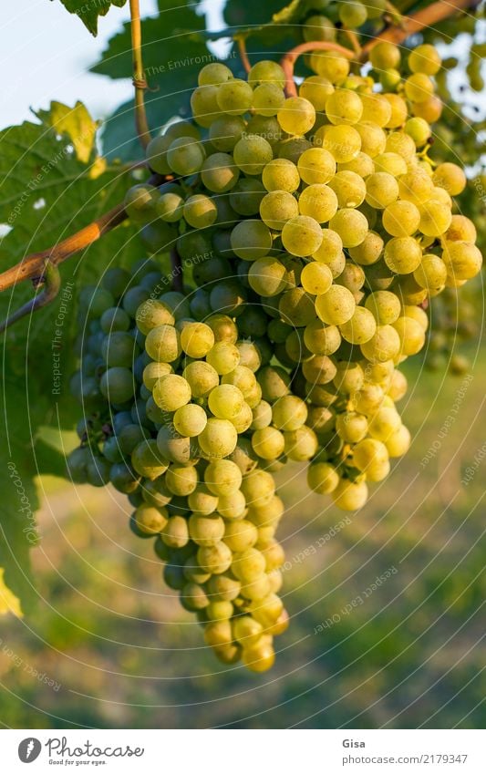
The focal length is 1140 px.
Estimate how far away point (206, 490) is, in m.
0.393
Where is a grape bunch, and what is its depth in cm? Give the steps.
Location: (269, 317)
Edges: (182, 600), (360, 12)
Size in pixels = √((360 - 182)² + (600 - 12)²) = 614 px
True size ≈ 20.9 cm
Depth = focal length · true size / size in pixels = 1140 · 20.9 / 614 = 38.8 cm
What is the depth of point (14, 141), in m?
0.433
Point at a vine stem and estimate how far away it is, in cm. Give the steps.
Location: (305, 49)
Edges: (284, 72), (336, 43)
Size in pixels = √((336 - 284)² + (72 - 43)²) = 60 px
True size ≈ 2.1 cm
Depth = focal length · true size / size in pixels = 1140 · 2.1 / 60 = 39.9 cm
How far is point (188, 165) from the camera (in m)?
0.379
